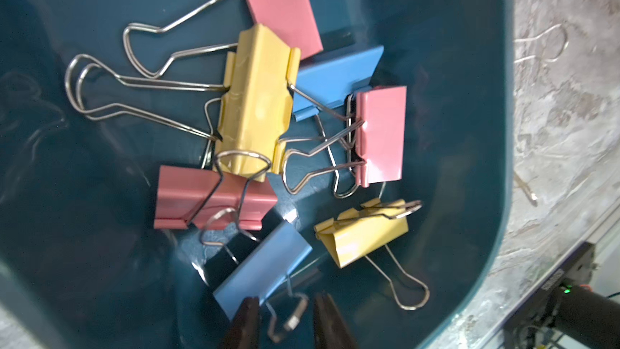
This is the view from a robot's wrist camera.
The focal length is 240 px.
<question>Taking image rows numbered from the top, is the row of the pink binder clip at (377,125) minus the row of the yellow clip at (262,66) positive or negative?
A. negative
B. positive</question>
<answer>B</answer>
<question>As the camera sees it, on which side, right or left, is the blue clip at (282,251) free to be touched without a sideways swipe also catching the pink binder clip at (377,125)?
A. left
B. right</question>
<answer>A</answer>
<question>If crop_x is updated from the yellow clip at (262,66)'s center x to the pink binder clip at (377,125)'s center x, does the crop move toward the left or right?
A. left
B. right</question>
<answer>B</answer>
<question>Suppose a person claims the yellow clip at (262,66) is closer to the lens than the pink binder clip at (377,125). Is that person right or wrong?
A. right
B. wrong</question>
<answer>A</answer>
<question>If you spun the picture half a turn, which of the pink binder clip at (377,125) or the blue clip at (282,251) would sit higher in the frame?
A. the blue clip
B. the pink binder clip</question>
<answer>A</answer>
